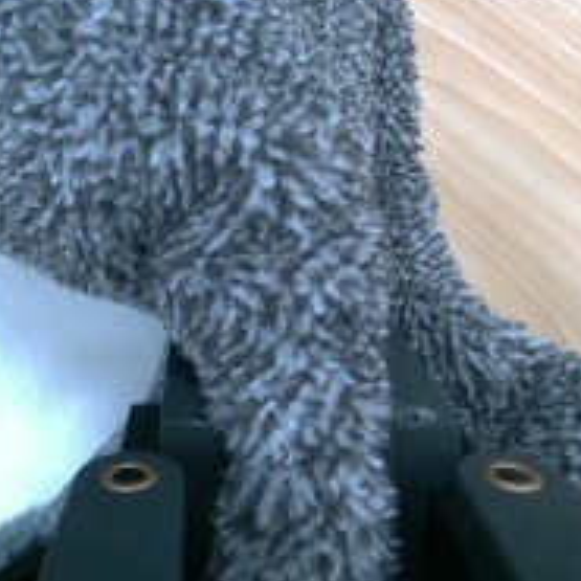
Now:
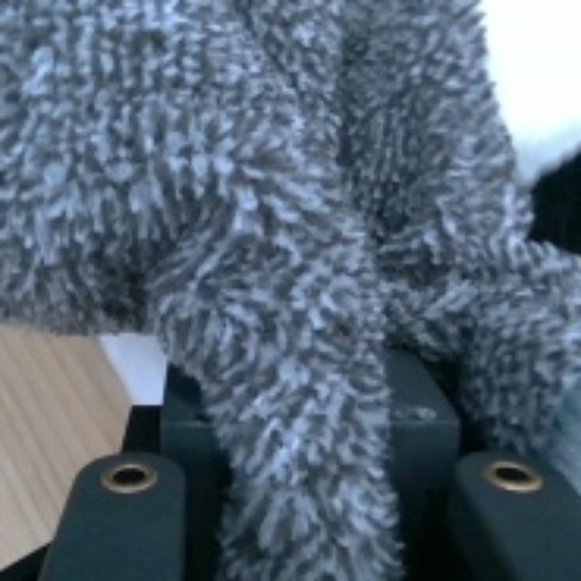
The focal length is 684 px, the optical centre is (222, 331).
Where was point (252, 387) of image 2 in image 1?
moved
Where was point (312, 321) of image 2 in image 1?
moved
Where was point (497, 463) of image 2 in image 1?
on the gripper
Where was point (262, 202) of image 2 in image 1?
moved
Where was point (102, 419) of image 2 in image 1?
out of view
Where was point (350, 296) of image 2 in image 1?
moved
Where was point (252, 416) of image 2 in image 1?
moved
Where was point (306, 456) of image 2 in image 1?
moved
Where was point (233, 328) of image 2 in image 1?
moved
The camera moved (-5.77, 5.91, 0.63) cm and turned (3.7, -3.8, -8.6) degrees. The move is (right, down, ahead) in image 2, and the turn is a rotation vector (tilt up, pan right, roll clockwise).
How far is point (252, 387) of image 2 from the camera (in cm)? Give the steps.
Same point in image 1: it moved, so can't triangulate
Estimated depth ≈ 7.4 cm
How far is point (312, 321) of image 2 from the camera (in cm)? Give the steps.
Same point in image 1: it moved, so can't triangulate
Estimated depth ≈ 7.4 cm
